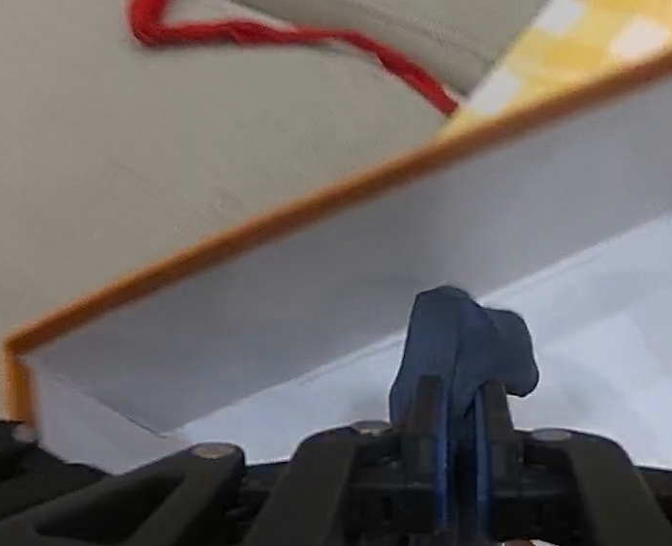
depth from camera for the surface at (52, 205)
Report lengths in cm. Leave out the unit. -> 40.7
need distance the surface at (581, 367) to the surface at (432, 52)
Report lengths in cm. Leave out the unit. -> 20.6
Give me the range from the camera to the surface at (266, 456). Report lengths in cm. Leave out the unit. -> 30.6
